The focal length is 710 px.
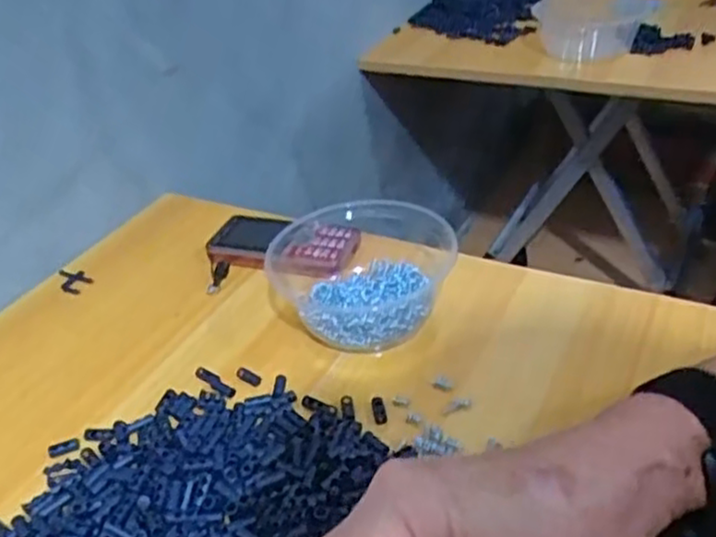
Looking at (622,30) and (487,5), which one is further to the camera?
(487,5)

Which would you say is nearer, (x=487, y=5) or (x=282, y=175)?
(x=282, y=175)

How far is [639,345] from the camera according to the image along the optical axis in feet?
1.59

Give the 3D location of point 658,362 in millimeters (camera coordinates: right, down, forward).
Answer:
(202, 63, 473)

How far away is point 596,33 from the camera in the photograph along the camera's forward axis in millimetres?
907

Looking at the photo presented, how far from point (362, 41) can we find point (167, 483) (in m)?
1.34

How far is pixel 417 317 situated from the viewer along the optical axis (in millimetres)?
492

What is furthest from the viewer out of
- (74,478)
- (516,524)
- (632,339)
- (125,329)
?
(125,329)

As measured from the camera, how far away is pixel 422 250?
0.61 metres

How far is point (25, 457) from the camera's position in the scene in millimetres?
457

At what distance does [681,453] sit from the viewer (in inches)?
9.95

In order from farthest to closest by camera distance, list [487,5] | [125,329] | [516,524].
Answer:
[487,5]
[125,329]
[516,524]

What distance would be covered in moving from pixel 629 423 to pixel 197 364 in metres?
0.33

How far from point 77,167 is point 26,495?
32.4cm

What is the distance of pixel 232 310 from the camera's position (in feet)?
1.87

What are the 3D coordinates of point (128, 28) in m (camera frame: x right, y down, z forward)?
(-0.210, -0.221, 0.648)

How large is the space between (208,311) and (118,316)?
0.259 feet

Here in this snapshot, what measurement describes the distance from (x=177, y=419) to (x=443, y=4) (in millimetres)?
957

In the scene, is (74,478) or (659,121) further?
(659,121)

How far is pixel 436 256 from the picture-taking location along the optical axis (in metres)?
0.59

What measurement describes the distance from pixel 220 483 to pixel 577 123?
1003 mm

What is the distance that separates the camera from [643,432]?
0.26 meters

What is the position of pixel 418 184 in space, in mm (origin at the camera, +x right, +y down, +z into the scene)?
(107, -147, 1245)
